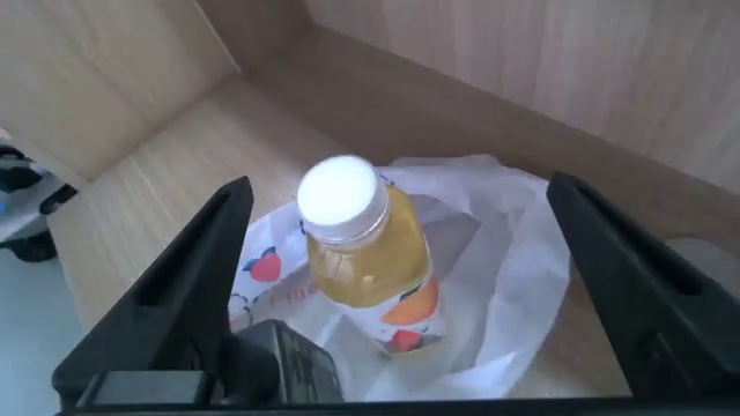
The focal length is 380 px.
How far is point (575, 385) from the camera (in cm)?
24.7
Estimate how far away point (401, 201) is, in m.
0.18
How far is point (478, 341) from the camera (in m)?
0.26
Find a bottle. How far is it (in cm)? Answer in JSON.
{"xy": [368, 250], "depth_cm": 16.7}
